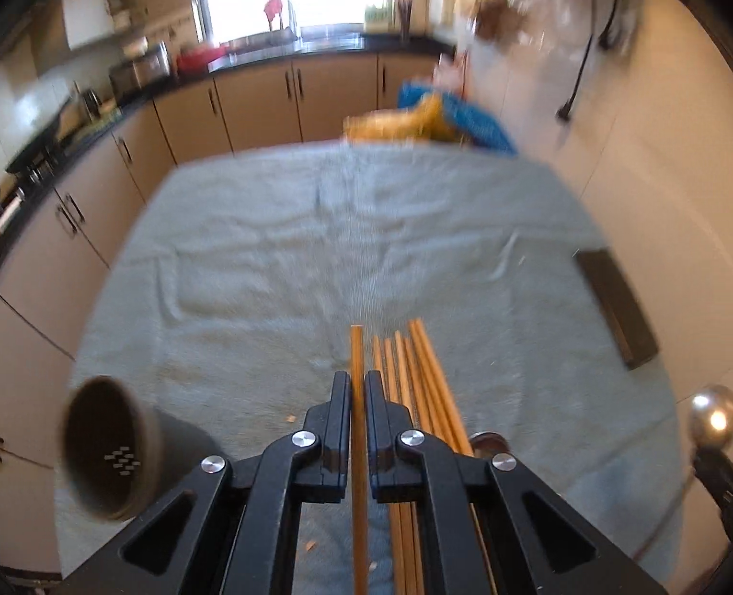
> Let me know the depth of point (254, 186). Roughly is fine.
0.37 metres
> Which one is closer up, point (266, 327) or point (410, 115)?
point (266, 327)
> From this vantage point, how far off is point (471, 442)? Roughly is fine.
0.18 metres
